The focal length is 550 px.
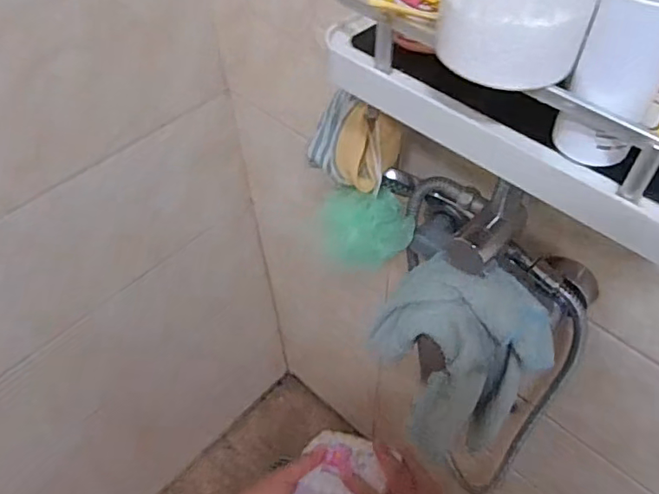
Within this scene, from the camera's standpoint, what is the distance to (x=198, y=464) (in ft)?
4.486

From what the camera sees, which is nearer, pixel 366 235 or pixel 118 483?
pixel 366 235

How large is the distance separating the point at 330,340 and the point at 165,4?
25.57 inches

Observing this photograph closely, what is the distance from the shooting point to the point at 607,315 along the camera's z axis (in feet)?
1.726

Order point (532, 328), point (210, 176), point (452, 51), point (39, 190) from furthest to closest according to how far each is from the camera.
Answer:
1. point (210, 176)
2. point (39, 190)
3. point (532, 328)
4. point (452, 51)

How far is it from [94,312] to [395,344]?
523 millimetres

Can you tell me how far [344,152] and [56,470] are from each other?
90.7 centimetres

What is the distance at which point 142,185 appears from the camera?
31.07 inches

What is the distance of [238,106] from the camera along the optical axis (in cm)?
80.7

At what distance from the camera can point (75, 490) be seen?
113.6 centimetres

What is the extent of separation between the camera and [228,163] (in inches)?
34.13

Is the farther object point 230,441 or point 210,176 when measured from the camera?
point 230,441

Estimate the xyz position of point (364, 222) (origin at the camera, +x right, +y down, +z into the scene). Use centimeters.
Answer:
(3.4, -2.4, 53.1)

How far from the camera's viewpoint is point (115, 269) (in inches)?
33.72

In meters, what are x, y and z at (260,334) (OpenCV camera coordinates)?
(-0.147, 0.190, 1.207)

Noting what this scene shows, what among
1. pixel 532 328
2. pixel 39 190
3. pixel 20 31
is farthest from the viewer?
pixel 39 190

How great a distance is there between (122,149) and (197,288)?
1.135ft

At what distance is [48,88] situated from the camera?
2.115 ft

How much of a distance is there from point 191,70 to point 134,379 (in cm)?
59.9

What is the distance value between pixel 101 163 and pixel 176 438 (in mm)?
762

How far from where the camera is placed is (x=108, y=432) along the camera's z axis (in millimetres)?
1103

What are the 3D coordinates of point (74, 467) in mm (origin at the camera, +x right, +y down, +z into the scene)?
(-482, 419, 1095)
